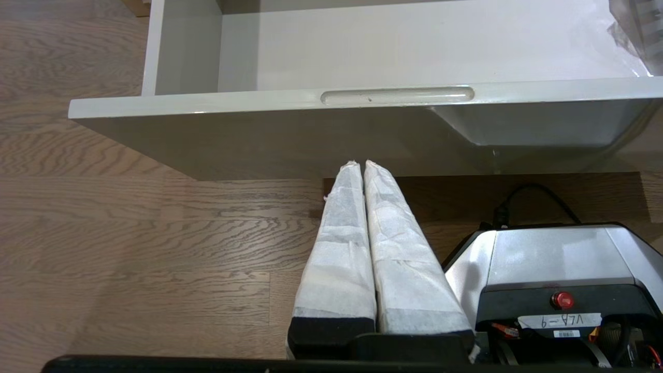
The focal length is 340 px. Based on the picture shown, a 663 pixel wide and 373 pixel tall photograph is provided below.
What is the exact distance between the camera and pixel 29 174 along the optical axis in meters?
0.931

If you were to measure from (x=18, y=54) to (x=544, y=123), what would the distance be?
139.2 cm

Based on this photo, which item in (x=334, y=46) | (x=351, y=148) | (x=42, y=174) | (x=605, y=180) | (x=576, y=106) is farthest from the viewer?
(x=42, y=174)

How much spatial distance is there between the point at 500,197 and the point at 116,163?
1013mm

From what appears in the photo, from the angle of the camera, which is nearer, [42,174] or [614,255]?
[614,255]

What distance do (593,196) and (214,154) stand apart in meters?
0.895

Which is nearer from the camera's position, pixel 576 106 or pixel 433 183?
pixel 576 106

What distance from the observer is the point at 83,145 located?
3.059ft

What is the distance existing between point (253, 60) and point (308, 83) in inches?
3.77

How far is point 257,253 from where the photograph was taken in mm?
839

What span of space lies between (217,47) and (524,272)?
2.032 feet

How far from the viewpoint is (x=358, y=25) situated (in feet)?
1.700

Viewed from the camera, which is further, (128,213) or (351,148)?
(128,213)

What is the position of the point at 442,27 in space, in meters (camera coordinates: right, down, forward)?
(0.170, -0.250, 0.508)

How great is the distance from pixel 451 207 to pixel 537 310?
32.1 cm

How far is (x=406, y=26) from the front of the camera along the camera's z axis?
20.17 inches

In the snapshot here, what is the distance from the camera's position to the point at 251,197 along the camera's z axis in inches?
34.30

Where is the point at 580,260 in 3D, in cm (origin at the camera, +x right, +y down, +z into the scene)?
(42.4, 11.8, 56.2)

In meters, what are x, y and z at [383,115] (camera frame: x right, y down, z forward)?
(0.045, -0.064, 0.286)

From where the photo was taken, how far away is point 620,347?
0.563 meters

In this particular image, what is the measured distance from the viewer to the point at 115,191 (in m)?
0.896

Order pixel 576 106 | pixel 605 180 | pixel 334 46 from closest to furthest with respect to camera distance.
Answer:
pixel 576 106 → pixel 334 46 → pixel 605 180

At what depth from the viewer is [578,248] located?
56.6 cm
